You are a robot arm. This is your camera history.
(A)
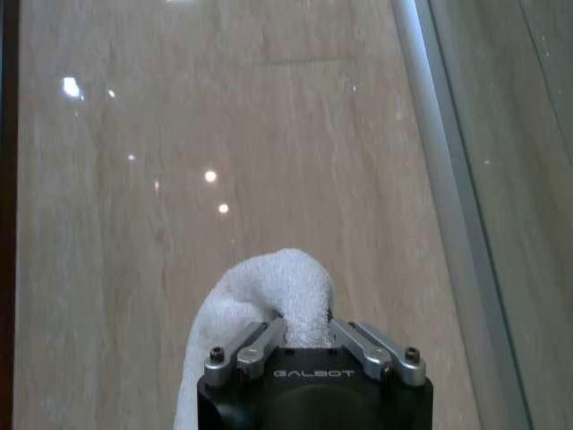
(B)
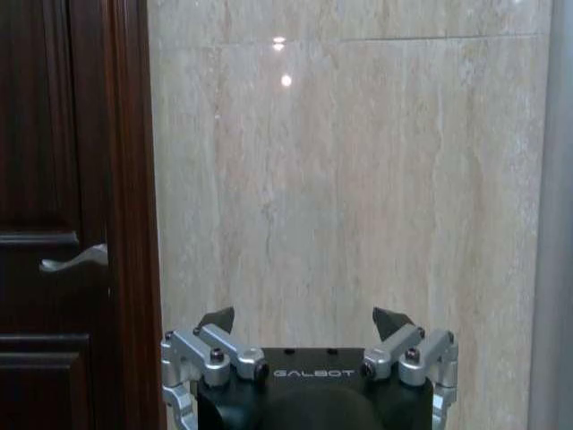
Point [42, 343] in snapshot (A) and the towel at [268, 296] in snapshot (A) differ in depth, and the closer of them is the towel at [268, 296] in snapshot (A).
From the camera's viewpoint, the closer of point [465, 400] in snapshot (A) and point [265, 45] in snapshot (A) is point [465, 400] in snapshot (A).
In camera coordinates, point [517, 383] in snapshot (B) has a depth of 38.8 centimetres.
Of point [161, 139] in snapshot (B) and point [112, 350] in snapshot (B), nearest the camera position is point [161, 139] in snapshot (B).
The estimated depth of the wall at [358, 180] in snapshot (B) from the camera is 37.8 centimetres.
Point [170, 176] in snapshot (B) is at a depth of 38.8 centimetres.
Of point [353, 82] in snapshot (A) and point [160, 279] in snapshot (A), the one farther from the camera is point [353, 82] in snapshot (A).
